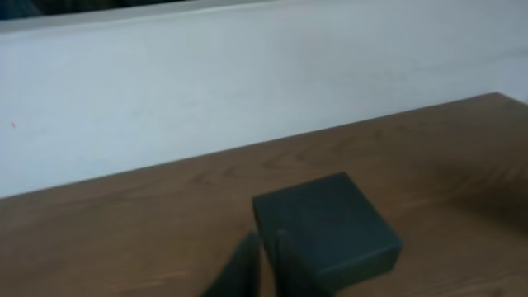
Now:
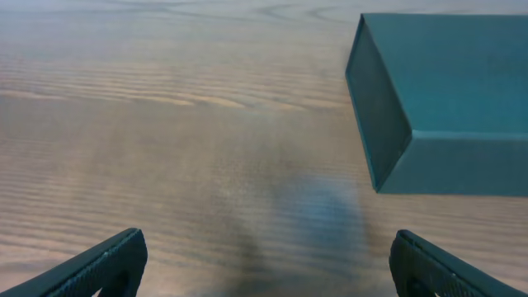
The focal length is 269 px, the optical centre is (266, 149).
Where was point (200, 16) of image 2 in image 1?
[147, 198]
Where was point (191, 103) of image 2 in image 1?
[161, 281]
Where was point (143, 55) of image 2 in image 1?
[115, 249]
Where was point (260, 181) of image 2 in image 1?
out of view
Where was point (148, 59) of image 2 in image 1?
[120, 252]
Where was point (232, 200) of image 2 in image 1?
out of view
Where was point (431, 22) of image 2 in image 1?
[288, 195]
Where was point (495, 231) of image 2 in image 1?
out of view
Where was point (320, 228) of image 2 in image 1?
out of view
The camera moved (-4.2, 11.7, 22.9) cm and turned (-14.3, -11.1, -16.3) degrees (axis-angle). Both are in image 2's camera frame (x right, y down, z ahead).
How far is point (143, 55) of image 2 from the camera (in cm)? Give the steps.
In image 1: (115, 249)
Lens distortion: small
With the camera's turn undone = (115, 249) rotated by (14.3, 11.1, 16.3) degrees = (171, 140)
Disparity in y = 140 - 55 = 85 px
Pixels from centre = 140 - 149 = -9 px
Depth = (focal length * move down - pixels from centre * move ahead) / disparity = (269 * 11.7 - (-9) * 22.9) / 85 = (3147.3 - (-206.1)) / 85 = 3353.4 / 85 = 39.5 cm
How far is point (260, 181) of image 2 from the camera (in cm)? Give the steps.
In image 1: out of view, so can't triangulate
Estimated depth: about 25.4 cm
